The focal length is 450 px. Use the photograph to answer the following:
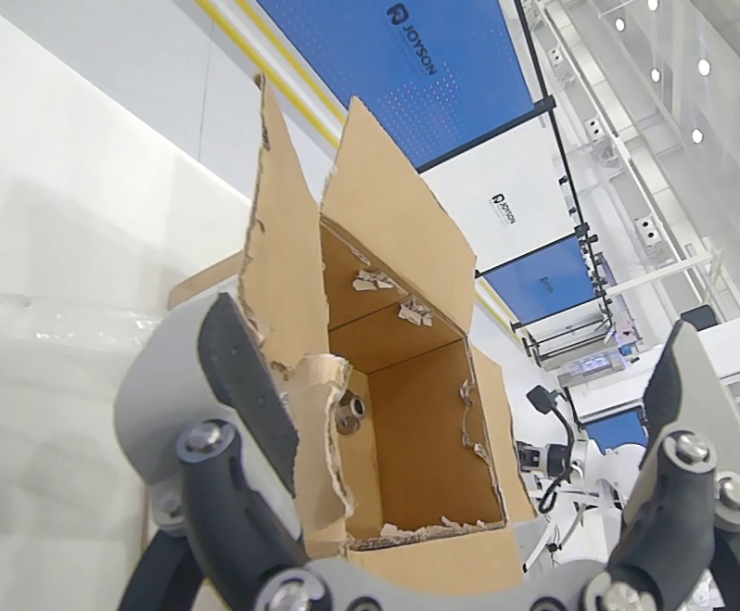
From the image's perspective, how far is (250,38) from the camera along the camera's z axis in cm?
208.8

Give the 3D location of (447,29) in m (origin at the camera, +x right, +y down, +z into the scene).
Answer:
(0.359, -1.330, 2.075)

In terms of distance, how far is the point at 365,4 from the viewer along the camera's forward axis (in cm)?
199.8

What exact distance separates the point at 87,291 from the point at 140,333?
0.155 ft

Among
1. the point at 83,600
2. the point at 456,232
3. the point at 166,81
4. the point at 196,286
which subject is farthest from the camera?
the point at 166,81

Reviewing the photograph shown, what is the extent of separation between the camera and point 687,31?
711.5cm

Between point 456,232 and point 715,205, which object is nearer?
point 456,232

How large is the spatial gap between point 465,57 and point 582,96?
7.668m

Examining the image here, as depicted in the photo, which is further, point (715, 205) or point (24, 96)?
point (715, 205)

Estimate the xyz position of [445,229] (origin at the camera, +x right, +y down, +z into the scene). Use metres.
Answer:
(0.092, -0.093, 0.535)

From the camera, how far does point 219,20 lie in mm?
1914

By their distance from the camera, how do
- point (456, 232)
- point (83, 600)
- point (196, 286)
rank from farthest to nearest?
point (456, 232) → point (196, 286) → point (83, 600)

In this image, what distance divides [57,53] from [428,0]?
1490 mm

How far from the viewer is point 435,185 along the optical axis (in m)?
2.986

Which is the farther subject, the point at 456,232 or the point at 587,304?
the point at 587,304

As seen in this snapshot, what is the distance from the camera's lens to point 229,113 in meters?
1.794

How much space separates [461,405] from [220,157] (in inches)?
56.30

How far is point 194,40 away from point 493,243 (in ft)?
8.197

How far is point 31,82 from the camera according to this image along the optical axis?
1.257 ft

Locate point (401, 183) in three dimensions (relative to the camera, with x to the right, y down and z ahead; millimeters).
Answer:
(32, -124, 451)

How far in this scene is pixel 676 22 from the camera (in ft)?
23.750

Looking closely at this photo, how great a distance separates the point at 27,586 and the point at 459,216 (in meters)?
3.218

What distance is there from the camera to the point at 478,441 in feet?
1.683
